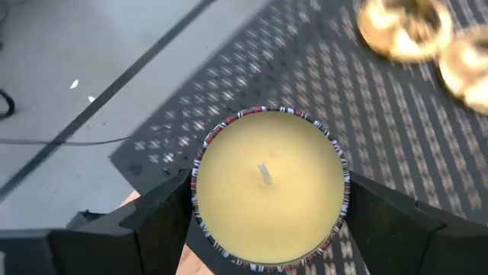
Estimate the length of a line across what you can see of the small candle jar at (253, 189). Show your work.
Physical size ≈ 5.8 cm
Endpoints: (191, 189), (349, 189)
Size in pixels = 349 - 191 = 158 px
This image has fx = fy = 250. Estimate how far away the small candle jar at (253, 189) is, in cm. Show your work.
Distance = focal length · physical size / size in pixels = 250 · 5.8 / 158 = 9.2 cm
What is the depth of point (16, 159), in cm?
132.8
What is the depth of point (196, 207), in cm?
9.3
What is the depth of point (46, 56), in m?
1.560
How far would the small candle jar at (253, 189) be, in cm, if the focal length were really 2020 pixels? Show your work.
Distance = focal length · physical size / size in pixels = 2020 · 5.8 / 158 = 74.2 cm
